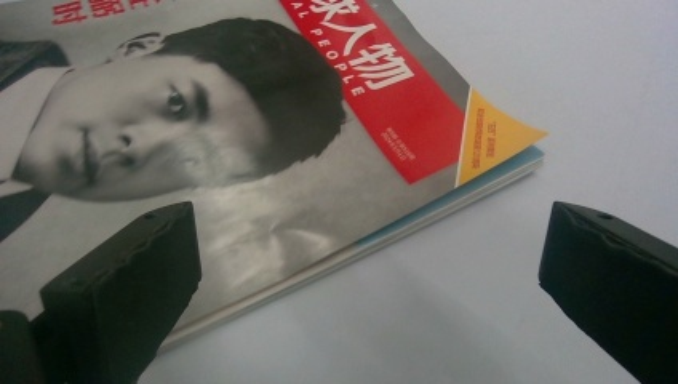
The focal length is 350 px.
How far is it from the surface at (397,44) over to the surface at (146,95), in cm? Digits only.
Answer:
13.5
What's the depth to the surface at (323,31), in cm? Digits only.
Answer:
19.8
What distance separates the surface at (77,156) from the camera, in cm? Digits only.
Answer:
15.0
Under 9 centimeters from the camera, the surface at (397,44)? Reply YES or NO.
Answer:
NO
The surface at (494,164) — depth, in cm? Digits only.
Answer:
15.4
Between the surface at (651,340) and the surface at (146,95), which is at greater depth?
Answer:
surface at (146,95)
